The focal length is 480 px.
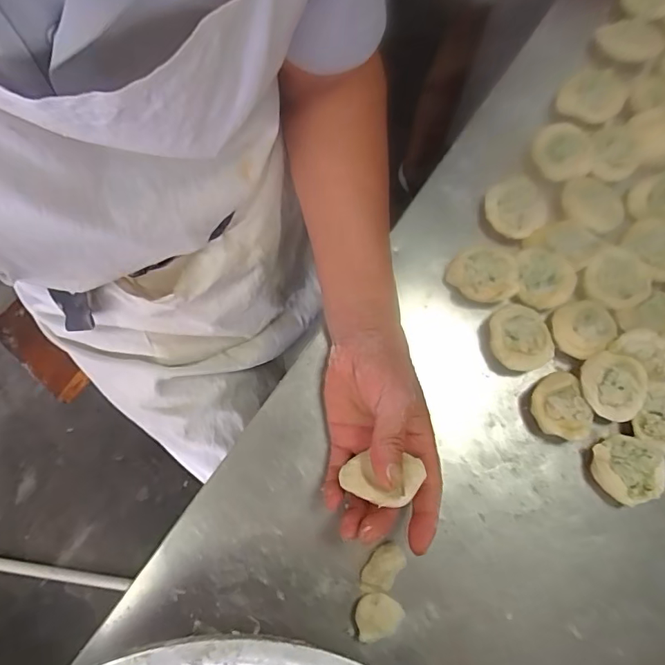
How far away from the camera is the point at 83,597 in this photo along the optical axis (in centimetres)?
110.8

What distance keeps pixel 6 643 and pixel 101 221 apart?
1268mm

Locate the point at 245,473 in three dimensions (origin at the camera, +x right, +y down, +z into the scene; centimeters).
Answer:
(-7.2, 11.6, 39.7)

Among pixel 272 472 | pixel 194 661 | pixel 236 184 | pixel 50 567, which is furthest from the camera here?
pixel 50 567

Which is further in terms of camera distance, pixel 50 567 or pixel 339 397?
pixel 50 567

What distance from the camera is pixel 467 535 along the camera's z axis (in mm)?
391

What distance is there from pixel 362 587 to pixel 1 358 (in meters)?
1.215

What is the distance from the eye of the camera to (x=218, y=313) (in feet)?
1.539

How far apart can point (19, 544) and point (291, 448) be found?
1.090 m

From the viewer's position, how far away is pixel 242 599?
14.61 inches

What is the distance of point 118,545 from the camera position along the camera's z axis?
1.153m

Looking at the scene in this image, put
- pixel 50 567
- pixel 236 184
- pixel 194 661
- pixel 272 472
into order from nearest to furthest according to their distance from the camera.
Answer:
pixel 194 661
pixel 236 184
pixel 272 472
pixel 50 567

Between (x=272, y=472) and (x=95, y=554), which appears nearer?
(x=272, y=472)

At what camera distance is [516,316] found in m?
0.417

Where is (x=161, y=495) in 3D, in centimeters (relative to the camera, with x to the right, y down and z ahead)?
(-41.2, 39.3, 116.4)

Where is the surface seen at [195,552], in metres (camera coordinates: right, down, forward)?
(-0.107, 0.172, 0.378)

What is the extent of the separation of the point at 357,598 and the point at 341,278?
0.827 feet

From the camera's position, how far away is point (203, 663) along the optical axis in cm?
26.3

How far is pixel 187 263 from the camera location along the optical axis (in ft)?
1.328

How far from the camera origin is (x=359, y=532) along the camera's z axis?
0.329m

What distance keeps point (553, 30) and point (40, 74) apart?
495 millimetres

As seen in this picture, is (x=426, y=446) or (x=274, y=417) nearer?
(x=426, y=446)

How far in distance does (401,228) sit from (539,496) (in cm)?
26.2
